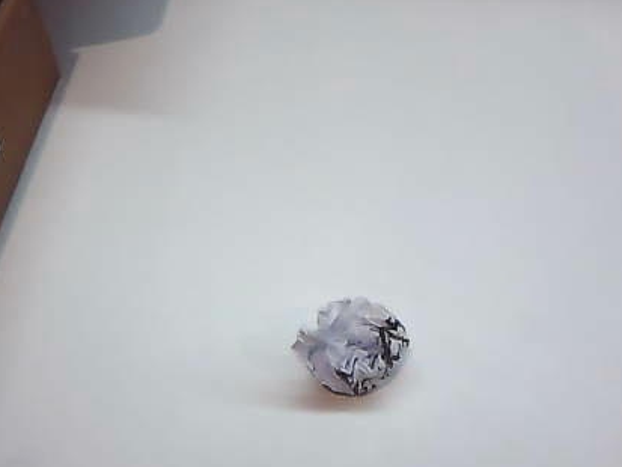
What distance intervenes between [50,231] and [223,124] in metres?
0.102

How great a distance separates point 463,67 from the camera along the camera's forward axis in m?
0.382

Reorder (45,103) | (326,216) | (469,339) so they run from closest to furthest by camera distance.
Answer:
1. (469,339)
2. (326,216)
3. (45,103)

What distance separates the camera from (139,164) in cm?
34.7

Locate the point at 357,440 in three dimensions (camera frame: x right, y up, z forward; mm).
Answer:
(18, -81, 265)

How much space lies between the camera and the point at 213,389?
0.279 metres

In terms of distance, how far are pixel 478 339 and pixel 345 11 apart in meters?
0.221

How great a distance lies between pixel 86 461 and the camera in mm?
263

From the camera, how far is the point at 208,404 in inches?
10.83

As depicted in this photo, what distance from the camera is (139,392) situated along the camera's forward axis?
27.9cm

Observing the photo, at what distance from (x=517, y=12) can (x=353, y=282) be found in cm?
21.0

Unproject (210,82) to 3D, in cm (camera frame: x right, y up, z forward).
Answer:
(-5.6, 8.3, 38.0)

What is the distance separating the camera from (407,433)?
10.51 inches

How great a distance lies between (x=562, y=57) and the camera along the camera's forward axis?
15.14 inches

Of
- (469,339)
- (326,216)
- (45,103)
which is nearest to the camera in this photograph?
(469,339)

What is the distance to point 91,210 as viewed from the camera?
33.1 centimetres

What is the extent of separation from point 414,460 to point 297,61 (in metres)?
0.229

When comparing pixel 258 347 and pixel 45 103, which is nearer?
pixel 258 347

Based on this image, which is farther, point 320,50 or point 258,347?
point 320,50

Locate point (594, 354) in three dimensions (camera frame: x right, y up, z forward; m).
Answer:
(0.118, -0.050, 0.284)

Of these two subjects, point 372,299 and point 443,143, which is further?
point 443,143

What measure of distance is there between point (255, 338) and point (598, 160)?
0.633 feet

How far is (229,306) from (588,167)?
0.189m
